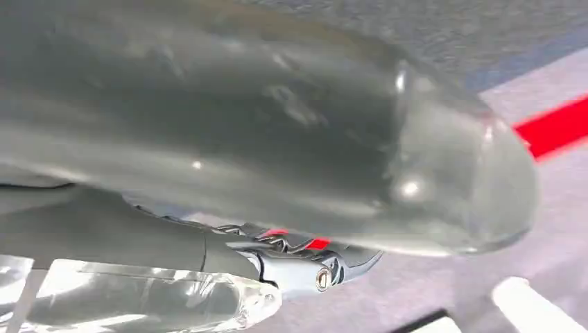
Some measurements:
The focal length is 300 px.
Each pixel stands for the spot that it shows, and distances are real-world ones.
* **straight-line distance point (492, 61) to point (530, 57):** 16.8 centimeters
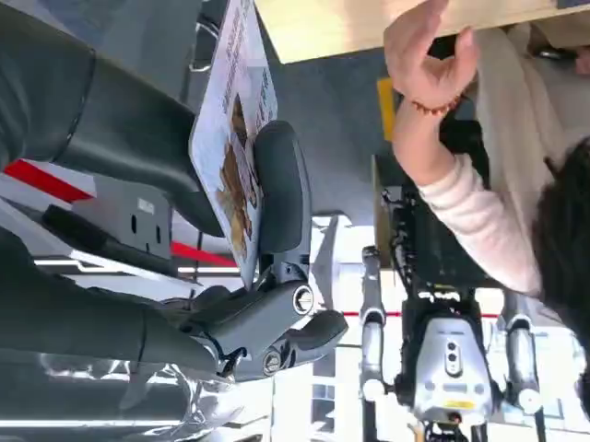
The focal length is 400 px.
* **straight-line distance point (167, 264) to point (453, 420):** 129.2 centimeters
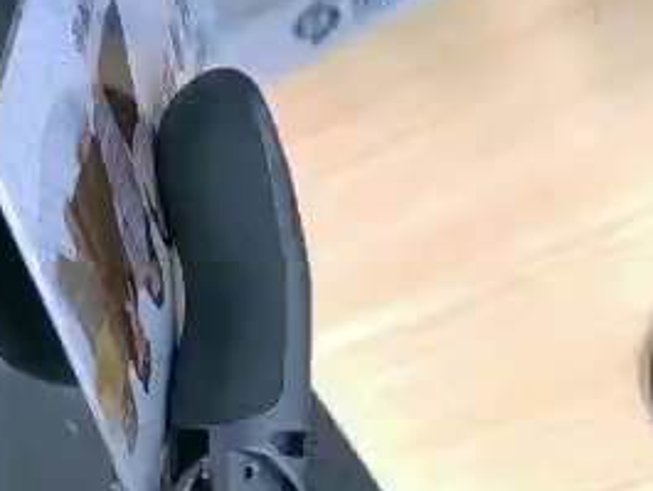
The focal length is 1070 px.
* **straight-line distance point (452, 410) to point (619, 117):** 11.3 centimeters
